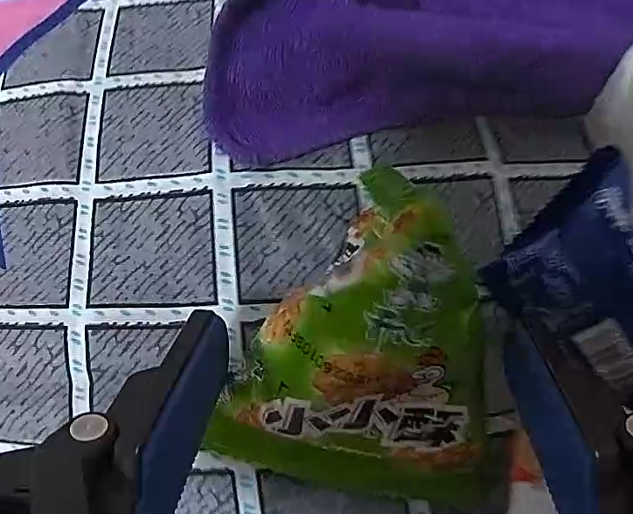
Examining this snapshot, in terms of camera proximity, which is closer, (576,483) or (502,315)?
(576,483)

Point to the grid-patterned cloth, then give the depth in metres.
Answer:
(44, 276), 0.140 metres

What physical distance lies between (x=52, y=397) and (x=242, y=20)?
0.114 meters

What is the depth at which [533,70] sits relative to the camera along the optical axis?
144mm

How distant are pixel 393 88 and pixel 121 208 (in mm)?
86

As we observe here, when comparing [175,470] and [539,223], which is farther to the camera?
[539,223]

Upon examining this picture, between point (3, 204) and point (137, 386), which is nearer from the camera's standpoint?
point (137, 386)

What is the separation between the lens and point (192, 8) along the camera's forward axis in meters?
0.175

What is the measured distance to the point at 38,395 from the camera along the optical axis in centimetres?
12.9

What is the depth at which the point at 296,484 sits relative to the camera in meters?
0.127

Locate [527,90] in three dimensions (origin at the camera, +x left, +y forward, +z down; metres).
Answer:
(-0.066, 0.153, -0.051)

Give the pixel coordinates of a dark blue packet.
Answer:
(603, 294)

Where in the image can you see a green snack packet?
(367, 364)

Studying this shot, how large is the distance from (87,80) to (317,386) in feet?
0.416

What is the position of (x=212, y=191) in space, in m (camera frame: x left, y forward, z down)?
(0.030, 0.152, -0.018)

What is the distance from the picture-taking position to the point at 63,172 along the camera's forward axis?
151 mm

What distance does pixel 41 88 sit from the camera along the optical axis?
0.161 m

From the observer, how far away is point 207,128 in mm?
152

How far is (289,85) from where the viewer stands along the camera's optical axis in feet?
0.469

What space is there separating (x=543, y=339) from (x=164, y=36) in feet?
0.501
